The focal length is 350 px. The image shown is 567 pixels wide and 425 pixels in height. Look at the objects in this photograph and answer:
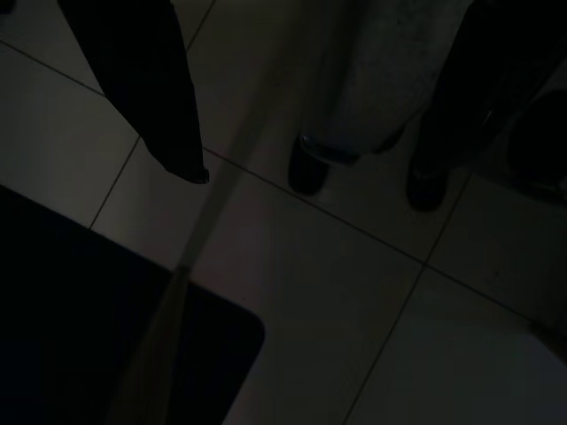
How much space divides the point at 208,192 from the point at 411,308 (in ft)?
1.43

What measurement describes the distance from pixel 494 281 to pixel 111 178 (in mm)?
745

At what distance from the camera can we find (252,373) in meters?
0.66

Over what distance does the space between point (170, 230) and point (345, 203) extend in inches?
12.93

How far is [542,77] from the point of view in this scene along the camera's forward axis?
7.0cm

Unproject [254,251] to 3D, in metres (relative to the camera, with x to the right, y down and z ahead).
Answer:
(-0.055, 0.058, 0.660)

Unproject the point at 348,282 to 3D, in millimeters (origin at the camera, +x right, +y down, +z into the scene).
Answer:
(120, 116, 661)

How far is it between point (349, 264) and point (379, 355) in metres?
0.18

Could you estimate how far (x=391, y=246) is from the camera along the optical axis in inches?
25.95

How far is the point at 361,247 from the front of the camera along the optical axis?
0.66 metres

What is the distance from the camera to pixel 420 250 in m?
0.66

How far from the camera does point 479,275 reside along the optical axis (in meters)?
0.66

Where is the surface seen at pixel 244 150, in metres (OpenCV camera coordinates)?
(-0.074, -0.129, 0.655)

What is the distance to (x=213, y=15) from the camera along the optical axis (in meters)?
0.64

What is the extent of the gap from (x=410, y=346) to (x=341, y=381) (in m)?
0.15

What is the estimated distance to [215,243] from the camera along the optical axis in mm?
660

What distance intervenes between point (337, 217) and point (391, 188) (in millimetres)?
113

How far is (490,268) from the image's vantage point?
660mm
